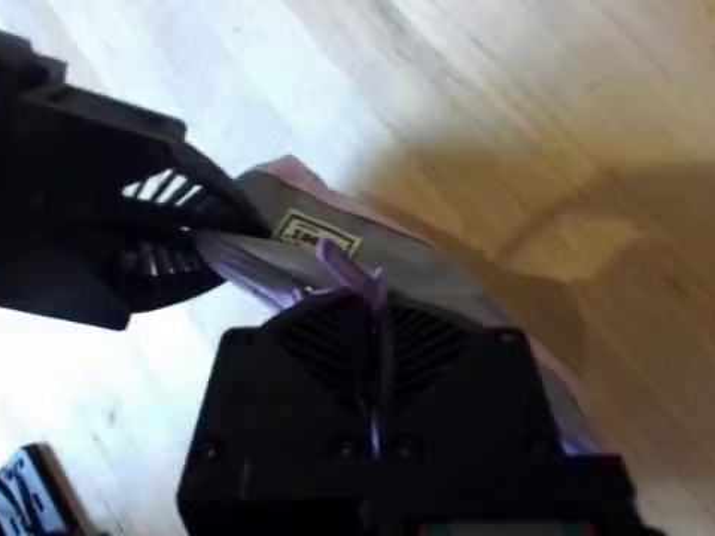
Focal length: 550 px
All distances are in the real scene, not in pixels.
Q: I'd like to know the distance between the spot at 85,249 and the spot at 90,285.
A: Estimated: 0.6 inches.
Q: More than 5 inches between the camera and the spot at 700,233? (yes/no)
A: Yes.
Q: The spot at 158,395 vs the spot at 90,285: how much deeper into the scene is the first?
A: Just about 6.7 inches.
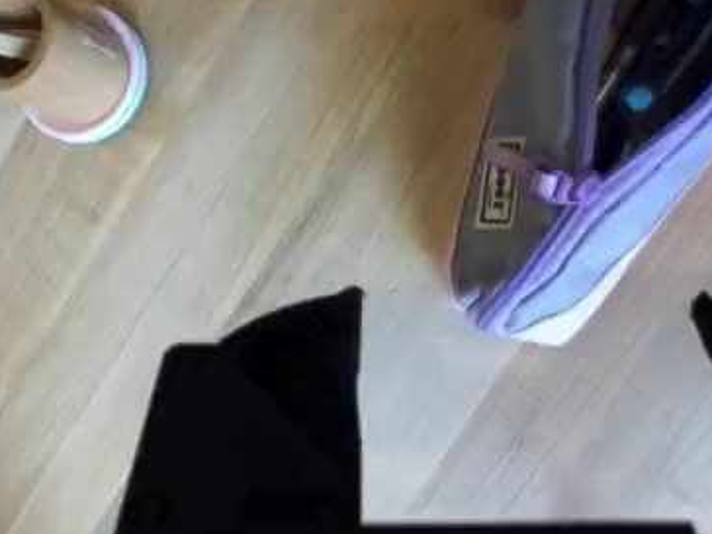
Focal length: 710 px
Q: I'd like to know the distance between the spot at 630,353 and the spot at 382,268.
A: Estimated: 5.1 inches.
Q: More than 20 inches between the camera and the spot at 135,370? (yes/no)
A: No.
